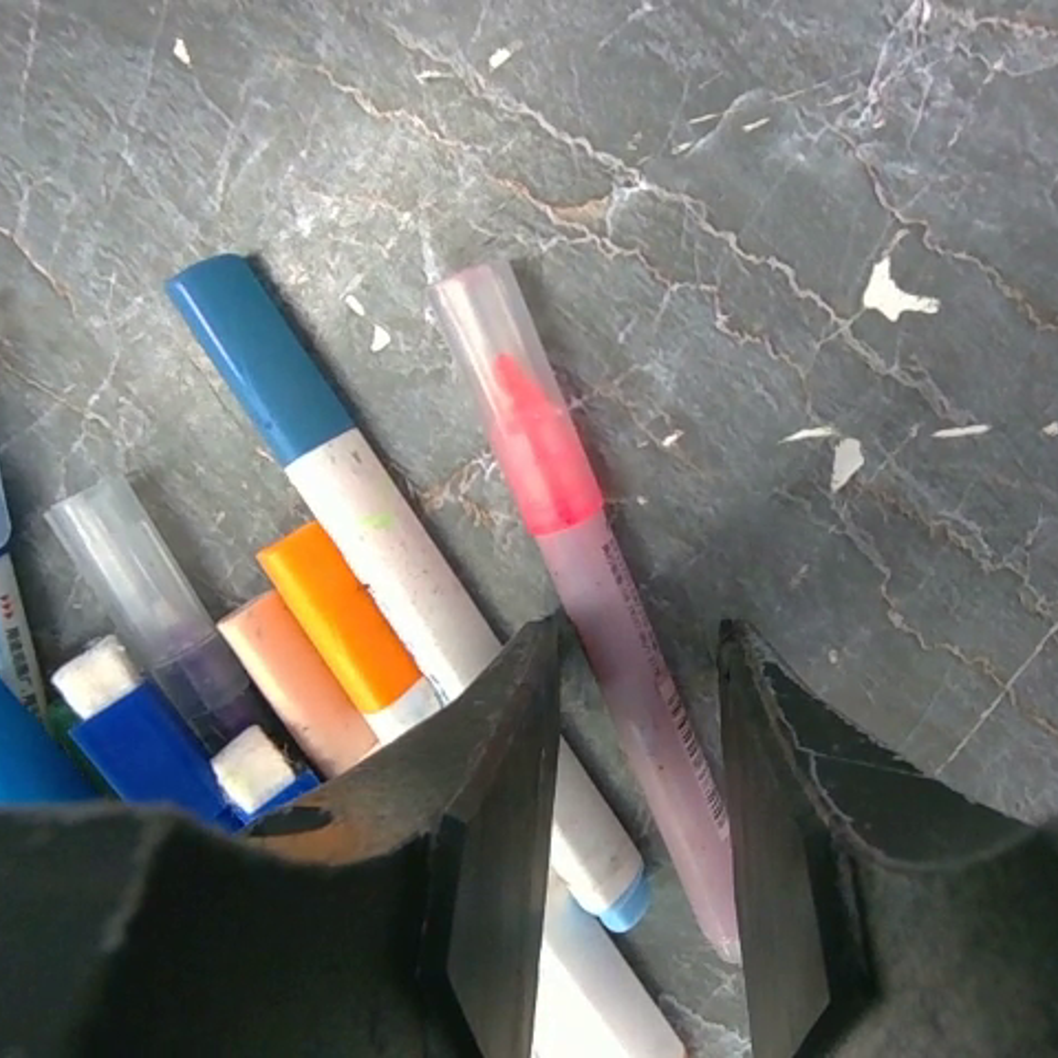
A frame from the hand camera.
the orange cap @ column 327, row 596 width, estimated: 1 centimeter.
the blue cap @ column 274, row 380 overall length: 3 centimeters.
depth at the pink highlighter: 13 centimeters.
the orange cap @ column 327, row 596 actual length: 3 centimeters.
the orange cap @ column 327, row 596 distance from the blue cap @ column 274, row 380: 3 centimeters.
